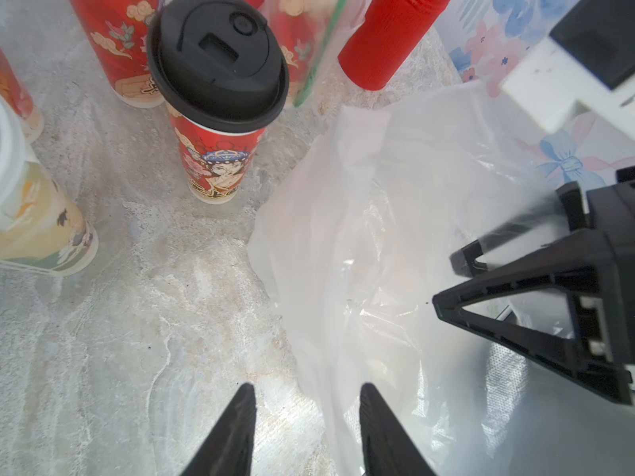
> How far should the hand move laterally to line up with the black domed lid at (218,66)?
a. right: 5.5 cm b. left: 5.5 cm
b
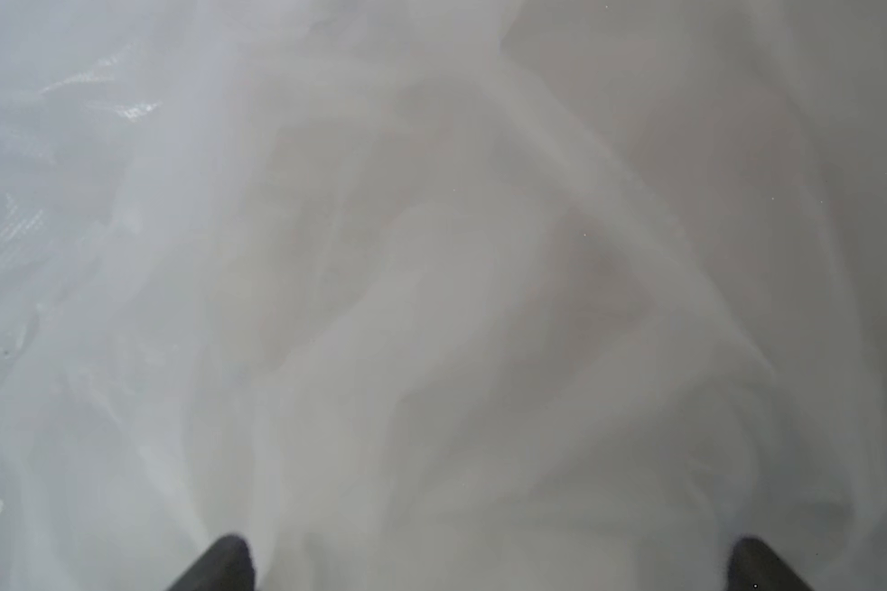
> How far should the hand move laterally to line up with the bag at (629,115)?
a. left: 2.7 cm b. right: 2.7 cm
b
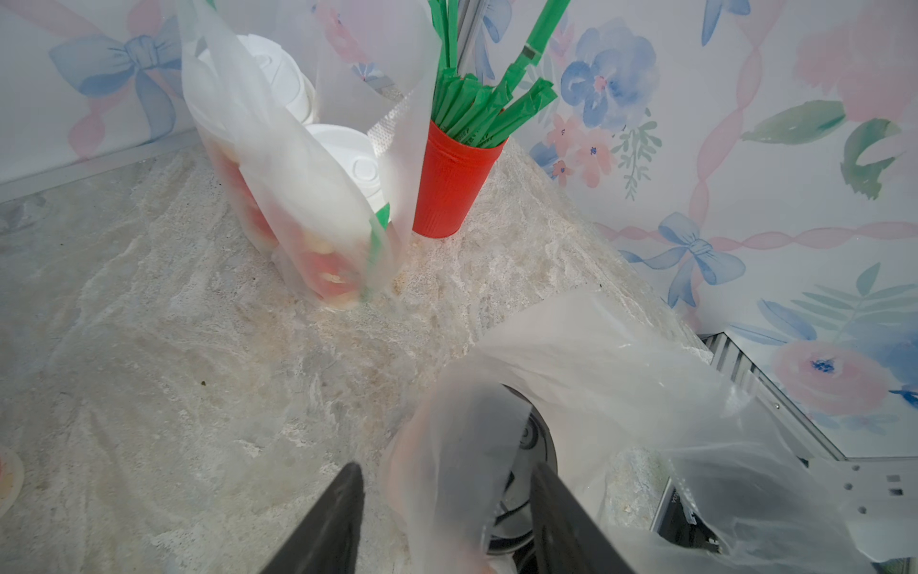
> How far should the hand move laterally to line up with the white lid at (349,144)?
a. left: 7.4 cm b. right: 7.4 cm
a
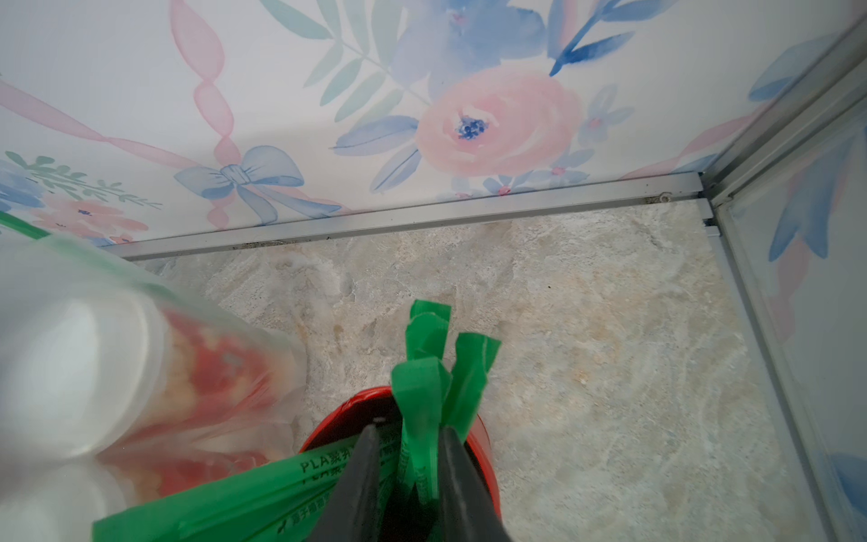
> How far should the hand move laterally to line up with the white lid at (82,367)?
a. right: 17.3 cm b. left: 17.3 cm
b
